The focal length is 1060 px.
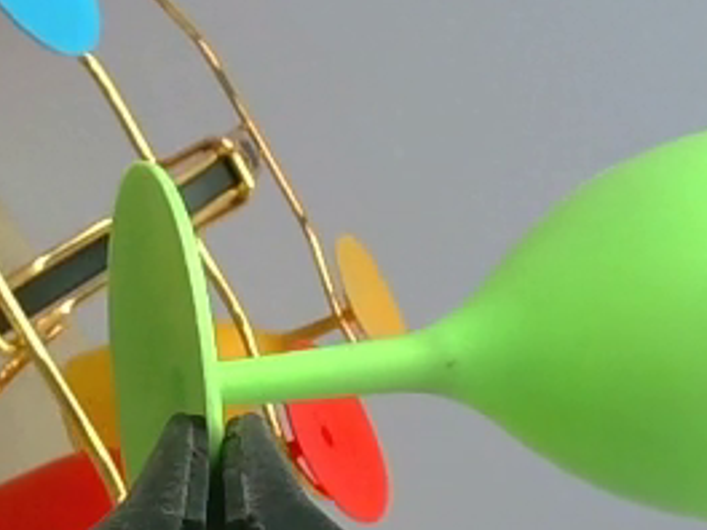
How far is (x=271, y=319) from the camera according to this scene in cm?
80.0

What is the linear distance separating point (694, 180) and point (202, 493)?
11.4cm

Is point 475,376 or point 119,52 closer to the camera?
point 475,376

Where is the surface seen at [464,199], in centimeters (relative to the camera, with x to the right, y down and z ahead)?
(7.6, -4.5, 75.8)

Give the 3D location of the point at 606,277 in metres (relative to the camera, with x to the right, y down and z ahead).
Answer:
(0.042, 0.002, 0.184)

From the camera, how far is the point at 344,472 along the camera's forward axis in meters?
0.398

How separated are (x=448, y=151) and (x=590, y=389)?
57.5 cm

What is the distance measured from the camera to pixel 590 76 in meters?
0.724

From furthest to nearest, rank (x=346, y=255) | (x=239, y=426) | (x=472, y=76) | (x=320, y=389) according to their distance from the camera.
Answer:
1. (x=472, y=76)
2. (x=346, y=255)
3. (x=320, y=389)
4. (x=239, y=426)

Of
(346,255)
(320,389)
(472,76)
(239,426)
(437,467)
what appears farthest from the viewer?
(437,467)

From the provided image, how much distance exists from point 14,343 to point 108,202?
1.734 ft

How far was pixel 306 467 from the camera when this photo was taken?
37.6 centimetres

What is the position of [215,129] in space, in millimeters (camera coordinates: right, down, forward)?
(-101, -97, 761)

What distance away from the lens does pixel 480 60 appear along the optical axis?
0.729 meters

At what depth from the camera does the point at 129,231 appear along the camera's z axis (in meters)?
0.176

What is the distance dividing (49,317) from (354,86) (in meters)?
0.476

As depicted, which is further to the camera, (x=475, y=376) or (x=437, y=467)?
(x=437, y=467)

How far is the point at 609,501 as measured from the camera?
81.6 centimetres

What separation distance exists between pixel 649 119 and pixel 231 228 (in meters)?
0.298

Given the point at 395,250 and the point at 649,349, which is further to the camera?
the point at 395,250

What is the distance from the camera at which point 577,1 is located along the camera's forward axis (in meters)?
0.712

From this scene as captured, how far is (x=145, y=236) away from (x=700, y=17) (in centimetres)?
61.4

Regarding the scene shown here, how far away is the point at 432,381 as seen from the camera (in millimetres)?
186
